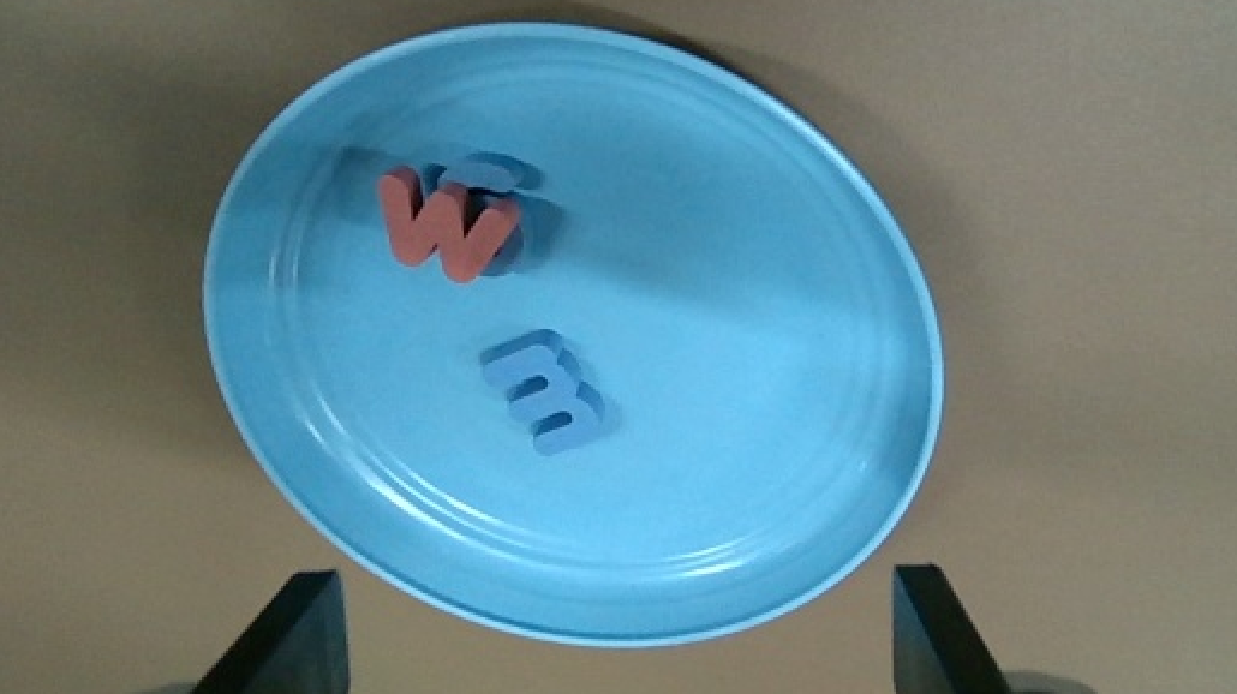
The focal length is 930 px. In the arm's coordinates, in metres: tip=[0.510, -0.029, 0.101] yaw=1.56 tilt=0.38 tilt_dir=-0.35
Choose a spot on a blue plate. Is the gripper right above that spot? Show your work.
Blue plate: pixel (728, 284)
Spot straight below the gripper: (685, 298)
Gap right in the image ≈ 0.012 m
Gap up in the image ≈ 0.005 m
Image right, in the arm's axes = (cos(yaw), sin(yaw)) = (cos(1.56), sin(1.56)) = (0.011, 1.000)
Image up, in the arm's axes = (-sin(yaw), cos(yaw)) = (-1.000, 0.011)
Move = gap right * image right + gap up * image up = 0.012 * (0.011, 1.000) + 0.005 * (-1.000, 0.011) = (-0.005, 0.012) m
New position = tip + move = (0.510, -0.029) + (-0.005, 0.012) = (0.505, -0.017) m
Length of the move = sqrt((-0.005)^2 + 0.012^2) = 0.013 m
Lined up (within 0.02 m)? 0.013 < 0.02, so yes
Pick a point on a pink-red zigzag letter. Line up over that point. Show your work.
Pink-red zigzag letter: pixel (428, 226)
Spot straight below the gripper: (685, 298)
Gap right in the image ≈ -0.062 m
Gap up in the image ≈ 0.026 m
Image right, in the arm's axes = (cos(yaw), sin(yaw)) = (cos(1.56), sin(1.56)) = (0.011, 1.000)
Image up, in the arm's axes = (-sin(yaw), cos(yaw)) = (-1.000, 0.011)
Move = gap right * image right + gap up * image up = -0.062 * (0.011, 1.000) + 0.026 * (-1.000, 0.011) = (-0.027, -0.062) m
New position = tip + move = (0.510, -0.029) + (-0.027, -0.062) = (0.483, -0.091) m
Length of the move = sqrt((-0.027)^2 + (-0.062)^2) = 0.068 m
Lined up before moving (within 0.02 m)? 0.068 >= 0.02, so no
